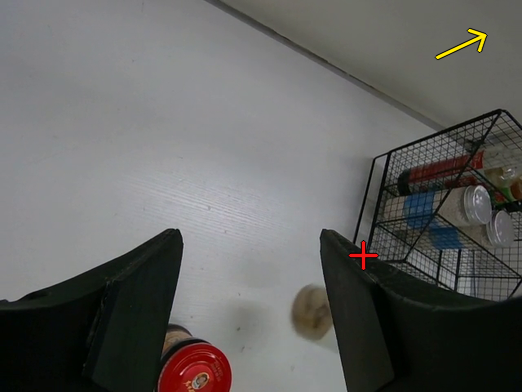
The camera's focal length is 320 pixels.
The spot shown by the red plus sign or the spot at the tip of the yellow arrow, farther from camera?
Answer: spot at the tip of the yellow arrow
